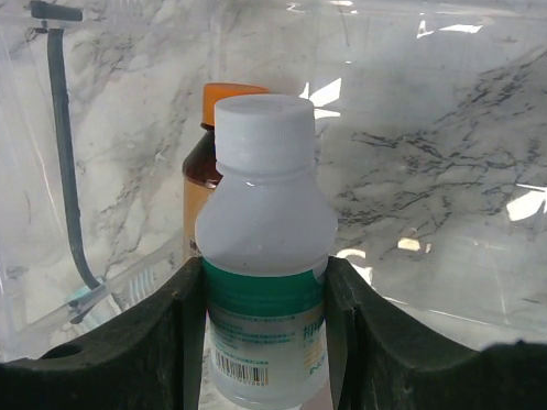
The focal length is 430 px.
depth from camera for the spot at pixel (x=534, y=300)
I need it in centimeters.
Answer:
The depth is 19.8 cm.
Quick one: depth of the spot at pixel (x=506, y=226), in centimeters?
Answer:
It's about 19.3 cm away.
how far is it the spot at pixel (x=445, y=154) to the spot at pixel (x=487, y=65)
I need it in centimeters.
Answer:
4.0 cm
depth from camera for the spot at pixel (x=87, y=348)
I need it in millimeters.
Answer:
Somewhere near 74 mm.
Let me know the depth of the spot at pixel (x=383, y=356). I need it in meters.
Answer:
Maybe 0.070 m.
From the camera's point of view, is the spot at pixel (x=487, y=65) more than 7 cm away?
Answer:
Yes.
